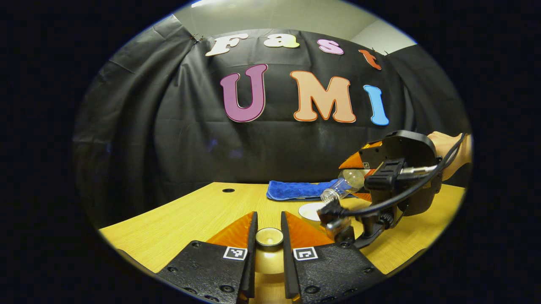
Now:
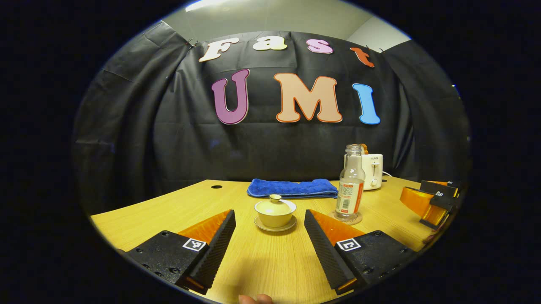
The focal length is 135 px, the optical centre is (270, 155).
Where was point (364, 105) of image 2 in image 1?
[375, 106]
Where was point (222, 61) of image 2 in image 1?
[231, 55]
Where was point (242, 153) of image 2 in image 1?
[255, 153]
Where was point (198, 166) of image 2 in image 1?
[204, 168]
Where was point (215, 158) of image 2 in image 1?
[224, 158]
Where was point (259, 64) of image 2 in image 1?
[272, 60]
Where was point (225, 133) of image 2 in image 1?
[235, 131]
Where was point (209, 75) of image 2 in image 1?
[217, 70]
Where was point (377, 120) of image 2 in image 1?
[386, 121]
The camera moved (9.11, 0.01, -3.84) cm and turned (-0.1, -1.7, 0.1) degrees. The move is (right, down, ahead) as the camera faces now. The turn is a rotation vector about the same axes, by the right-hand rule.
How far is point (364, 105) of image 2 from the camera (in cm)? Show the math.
Same point in image 1: (375, 106)
Lens distortion: too large to triangulate
Depth ≈ 58.1 cm
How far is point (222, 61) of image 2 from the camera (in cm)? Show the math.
Same point in image 1: (231, 55)
Lens distortion: too large to triangulate
Depth ≈ 64.0 cm
